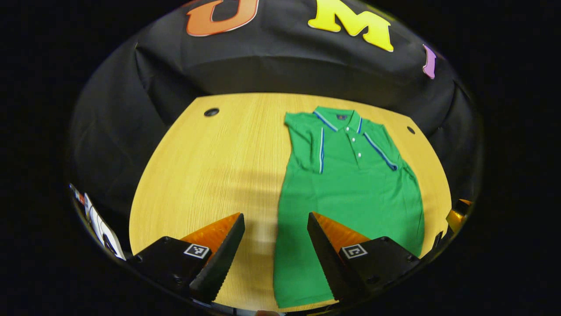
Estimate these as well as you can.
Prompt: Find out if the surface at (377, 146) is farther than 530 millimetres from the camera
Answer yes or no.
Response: no

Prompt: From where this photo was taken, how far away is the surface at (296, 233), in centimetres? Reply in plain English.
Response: In camera coordinates, the surface at (296, 233) has a depth of 19.8 centimetres.

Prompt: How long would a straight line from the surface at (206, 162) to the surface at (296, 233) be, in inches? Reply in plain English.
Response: The 3D distance between the surface at (206, 162) and the surface at (296, 233) comes to 9.6 inches.

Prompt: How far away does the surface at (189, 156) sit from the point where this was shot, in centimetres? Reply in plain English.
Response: The range from the camera to the surface at (189, 156) is 28.9 centimetres.

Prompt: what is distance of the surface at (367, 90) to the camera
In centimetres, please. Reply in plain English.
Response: The surface at (367, 90) appears at a camera distance of 41.2 centimetres.

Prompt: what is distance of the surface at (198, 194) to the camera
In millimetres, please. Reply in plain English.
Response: Looking through the camera, the surface at (198, 194) is about 234 millimetres away.

